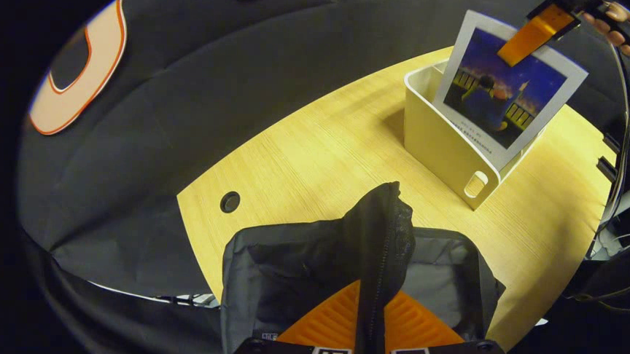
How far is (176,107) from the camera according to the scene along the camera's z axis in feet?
1.371

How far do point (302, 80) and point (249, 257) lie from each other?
47.8 centimetres

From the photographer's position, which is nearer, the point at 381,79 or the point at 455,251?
the point at 455,251

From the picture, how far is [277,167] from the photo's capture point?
57.0 cm

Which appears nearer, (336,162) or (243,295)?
(243,295)

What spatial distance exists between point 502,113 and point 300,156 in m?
0.443

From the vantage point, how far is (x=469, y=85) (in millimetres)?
280

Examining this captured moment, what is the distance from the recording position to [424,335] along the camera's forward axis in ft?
0.221

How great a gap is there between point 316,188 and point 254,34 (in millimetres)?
395

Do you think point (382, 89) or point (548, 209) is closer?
point (548, 209)

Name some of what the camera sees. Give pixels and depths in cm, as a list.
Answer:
- table (307,160): 55.6 cm
- book (510,96): 22.2 cm
- bag (277,272): 36.7 cm
- shelf (446,146): 35.7 cm

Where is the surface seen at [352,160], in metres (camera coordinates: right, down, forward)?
(0.084, -0.043, 0.523)

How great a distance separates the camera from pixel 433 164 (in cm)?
43.7

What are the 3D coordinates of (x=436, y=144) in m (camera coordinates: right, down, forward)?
(0.218, -0.072, 0.381)

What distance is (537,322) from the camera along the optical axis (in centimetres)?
21.6

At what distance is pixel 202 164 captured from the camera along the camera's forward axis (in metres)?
0.605

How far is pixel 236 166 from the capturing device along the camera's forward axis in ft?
2.008

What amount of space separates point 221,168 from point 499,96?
0.657 m
